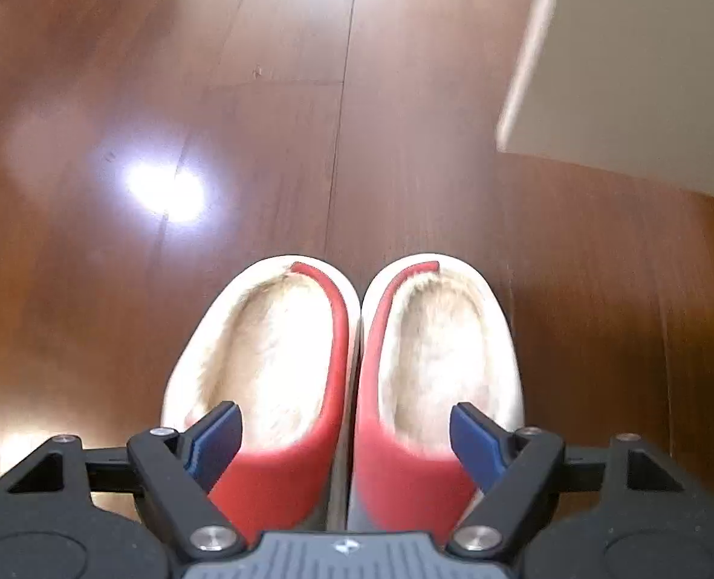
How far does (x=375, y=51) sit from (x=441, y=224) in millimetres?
222

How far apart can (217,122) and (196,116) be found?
27 millimetres

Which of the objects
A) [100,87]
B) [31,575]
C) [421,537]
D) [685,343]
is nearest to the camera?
[31,575]

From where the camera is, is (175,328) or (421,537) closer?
(421,537)

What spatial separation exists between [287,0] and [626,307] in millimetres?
513

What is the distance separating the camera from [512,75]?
42.2cm

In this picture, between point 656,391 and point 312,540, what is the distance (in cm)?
35.7

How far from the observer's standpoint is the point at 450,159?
0.384 metres

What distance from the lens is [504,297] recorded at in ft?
1.110

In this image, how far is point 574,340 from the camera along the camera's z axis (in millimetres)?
324

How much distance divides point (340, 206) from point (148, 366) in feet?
0.663

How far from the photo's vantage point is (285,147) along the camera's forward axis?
0.393 meters

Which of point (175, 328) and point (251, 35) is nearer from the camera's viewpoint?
point (175, 328)

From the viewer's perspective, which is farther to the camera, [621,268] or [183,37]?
[183,37]

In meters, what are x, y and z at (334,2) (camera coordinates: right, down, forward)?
(-0.025, -0.354, 0.476)

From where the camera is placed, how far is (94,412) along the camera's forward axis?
0.314m

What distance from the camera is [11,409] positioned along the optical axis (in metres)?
0.314

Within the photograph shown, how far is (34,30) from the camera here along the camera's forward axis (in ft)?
1.739

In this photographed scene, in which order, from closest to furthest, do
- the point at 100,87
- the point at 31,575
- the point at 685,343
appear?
the point at 31,575
the point at 685,343
the point at 100,87

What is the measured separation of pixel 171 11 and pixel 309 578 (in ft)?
2.152

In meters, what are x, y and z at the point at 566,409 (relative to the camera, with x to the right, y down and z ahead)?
(0.158, 0.089, 0.307)

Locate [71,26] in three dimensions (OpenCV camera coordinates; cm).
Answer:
(-44.1, -41.9, 51.4)

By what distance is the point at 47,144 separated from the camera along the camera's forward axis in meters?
0.419
